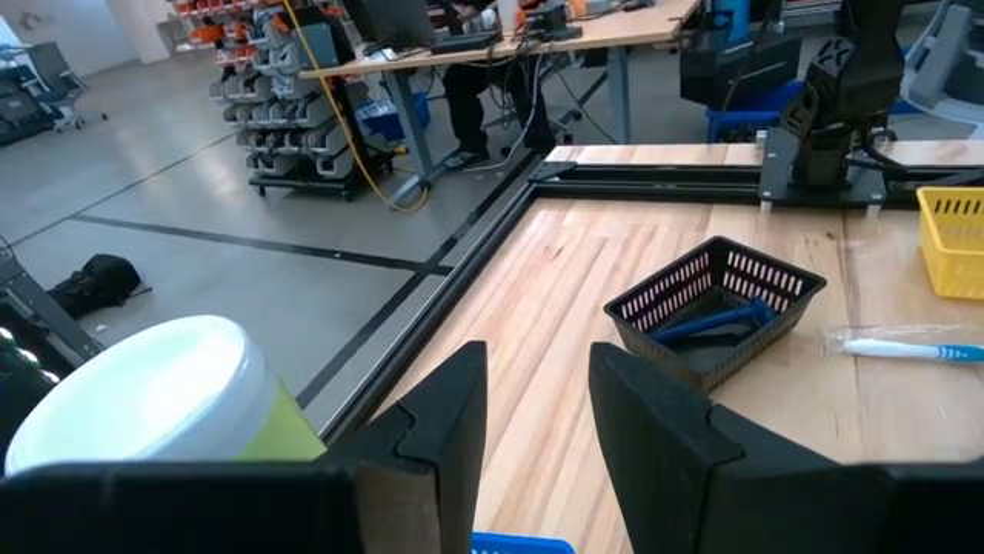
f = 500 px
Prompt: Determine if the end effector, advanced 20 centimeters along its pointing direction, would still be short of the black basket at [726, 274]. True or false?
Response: True

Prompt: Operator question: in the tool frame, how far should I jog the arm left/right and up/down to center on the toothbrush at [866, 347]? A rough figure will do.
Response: It's 30 centimeters to the right and 14 centimeters down in the gripper's frame.

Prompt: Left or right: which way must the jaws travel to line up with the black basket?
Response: My answer: right.

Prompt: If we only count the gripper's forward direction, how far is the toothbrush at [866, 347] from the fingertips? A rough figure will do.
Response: About 27 centimeters.

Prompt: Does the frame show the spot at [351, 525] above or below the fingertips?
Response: In the frame, the spot at [351, 525] is below the fingertips.

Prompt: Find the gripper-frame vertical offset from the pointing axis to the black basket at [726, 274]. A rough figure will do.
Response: Move 11 centimeters down.

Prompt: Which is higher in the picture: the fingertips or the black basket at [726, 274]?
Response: In the picture, the black basket at [726, 274] appears higher than the fingertips.

